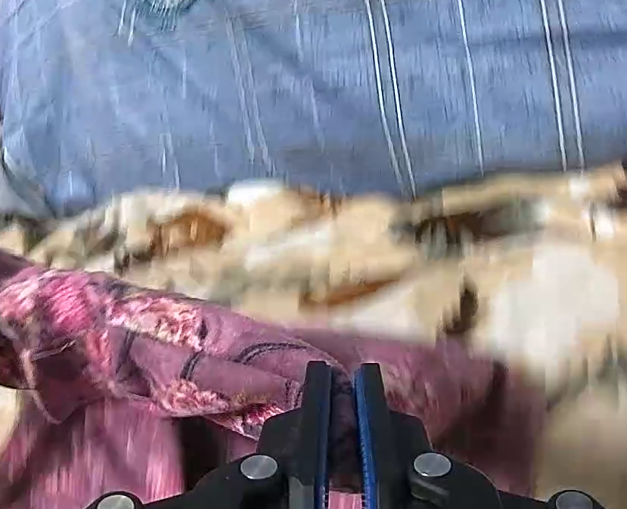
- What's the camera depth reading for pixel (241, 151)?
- 49.7 cm
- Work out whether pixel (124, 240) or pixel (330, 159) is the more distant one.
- Pixel (124, 240)
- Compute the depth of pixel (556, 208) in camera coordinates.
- 33.6 cm
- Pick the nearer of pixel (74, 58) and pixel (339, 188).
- Pixel (339, 188)
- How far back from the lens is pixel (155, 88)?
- 51.7 cm
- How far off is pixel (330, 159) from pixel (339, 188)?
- 3.0 cm
